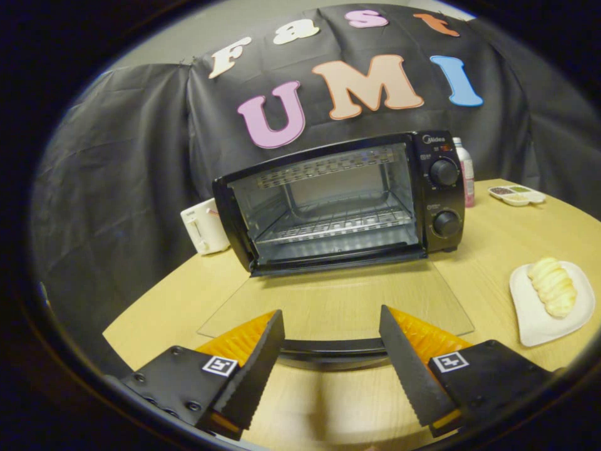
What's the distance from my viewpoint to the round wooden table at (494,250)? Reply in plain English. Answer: That's 20.8 centimetres.
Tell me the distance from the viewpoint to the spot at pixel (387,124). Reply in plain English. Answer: About 58.5 centimetres.
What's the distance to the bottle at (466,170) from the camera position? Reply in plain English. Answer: 34.7 centimetres.
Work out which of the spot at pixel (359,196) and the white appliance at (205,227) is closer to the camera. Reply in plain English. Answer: Going with the spot at pixel (359,196).
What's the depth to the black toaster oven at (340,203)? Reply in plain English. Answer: Close to 46.5 centimetres.
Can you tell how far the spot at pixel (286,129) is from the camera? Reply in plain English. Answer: Close to 71.9 centimetres.
